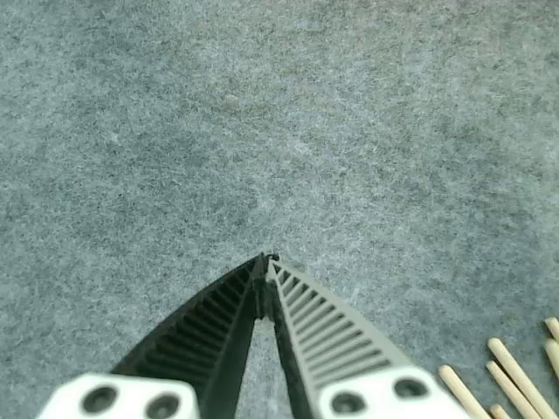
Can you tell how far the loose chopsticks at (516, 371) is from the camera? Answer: Approximately 16.1cm
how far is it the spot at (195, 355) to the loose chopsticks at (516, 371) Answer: Approximately 14.0cm
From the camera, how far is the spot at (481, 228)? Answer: Approximately 17.5cm
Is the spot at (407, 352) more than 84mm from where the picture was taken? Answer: Yes
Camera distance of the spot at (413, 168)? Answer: Approximately 18.1cm
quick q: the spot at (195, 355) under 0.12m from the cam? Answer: Yes
